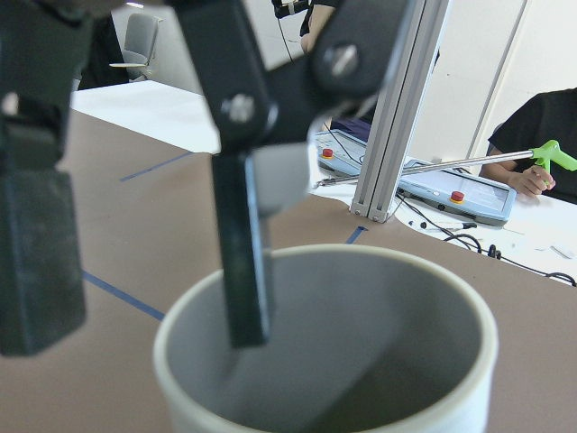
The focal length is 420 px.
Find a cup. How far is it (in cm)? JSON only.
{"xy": [381, 346], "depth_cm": 14.2}
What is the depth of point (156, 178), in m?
0.75
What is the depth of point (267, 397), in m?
0.14
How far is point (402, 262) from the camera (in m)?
0.13
